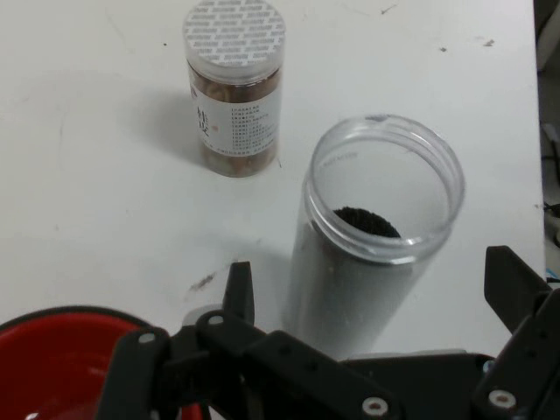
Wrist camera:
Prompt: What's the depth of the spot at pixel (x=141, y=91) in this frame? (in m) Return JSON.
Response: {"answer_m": 0.451}

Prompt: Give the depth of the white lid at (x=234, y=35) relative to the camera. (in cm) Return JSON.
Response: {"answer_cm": 32.4}

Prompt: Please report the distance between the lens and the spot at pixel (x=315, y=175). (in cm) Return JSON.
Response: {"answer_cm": 21.3}

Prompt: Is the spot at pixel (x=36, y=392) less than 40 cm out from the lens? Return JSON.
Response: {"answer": true}

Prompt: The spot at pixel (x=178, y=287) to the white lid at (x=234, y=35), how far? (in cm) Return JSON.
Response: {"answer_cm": 17.0}

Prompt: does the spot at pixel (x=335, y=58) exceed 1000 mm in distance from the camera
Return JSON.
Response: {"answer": false}

